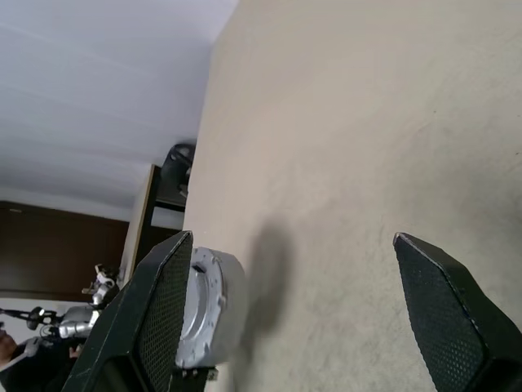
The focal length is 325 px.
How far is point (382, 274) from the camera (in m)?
0.18
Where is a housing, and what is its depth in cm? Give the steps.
Location: (207, 306)
Edges: (206, 366), (224, 253)
Span in the image = √((224 − 206)² + (366 − 253)²) = 114 px
Physical span ≈ 8.2 cm
Distance = focal length × physical span / span in the image = 325 × 8.2 / 114 = 23.4 cm
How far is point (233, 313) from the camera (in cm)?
23.6
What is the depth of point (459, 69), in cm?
15.8
